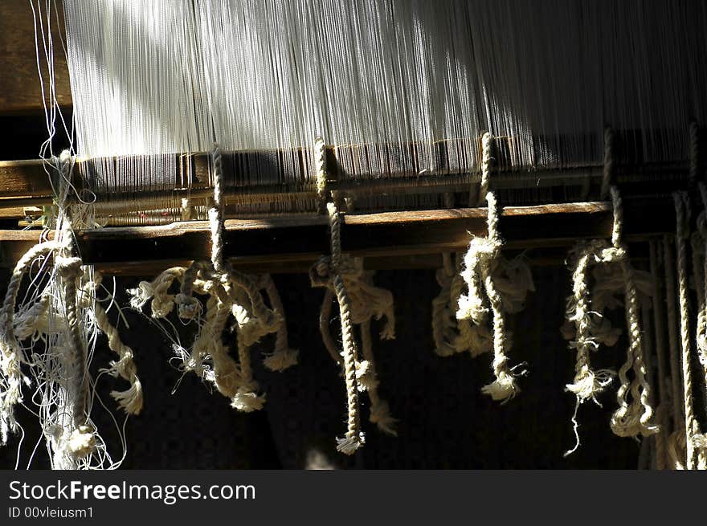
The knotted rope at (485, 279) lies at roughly 1082 mm from the camera.
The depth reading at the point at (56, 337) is 1105 mm.
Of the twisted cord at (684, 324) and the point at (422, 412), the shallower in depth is the twisted cord at (684, 324).
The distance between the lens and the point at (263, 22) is 1085 mm.
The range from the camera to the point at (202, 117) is 1091 mm.
